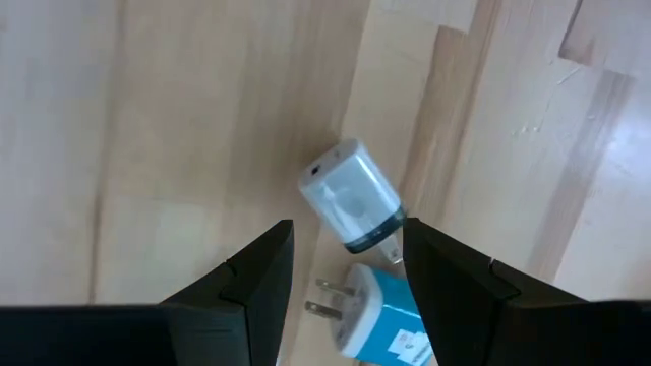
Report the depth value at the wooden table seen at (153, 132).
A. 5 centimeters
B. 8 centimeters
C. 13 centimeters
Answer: C.
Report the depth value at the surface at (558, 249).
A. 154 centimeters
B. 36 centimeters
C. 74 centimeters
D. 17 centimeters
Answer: D.
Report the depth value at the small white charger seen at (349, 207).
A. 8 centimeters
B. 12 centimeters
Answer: B.
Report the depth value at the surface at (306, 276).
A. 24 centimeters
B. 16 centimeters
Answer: B.
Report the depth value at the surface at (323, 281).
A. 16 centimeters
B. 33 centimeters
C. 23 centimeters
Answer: A.
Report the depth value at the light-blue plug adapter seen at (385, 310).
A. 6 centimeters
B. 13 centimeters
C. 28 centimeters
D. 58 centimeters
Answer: B.
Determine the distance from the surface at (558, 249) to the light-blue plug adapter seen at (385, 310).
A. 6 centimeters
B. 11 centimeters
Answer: B.
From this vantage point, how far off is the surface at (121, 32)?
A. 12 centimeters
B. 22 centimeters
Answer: A.
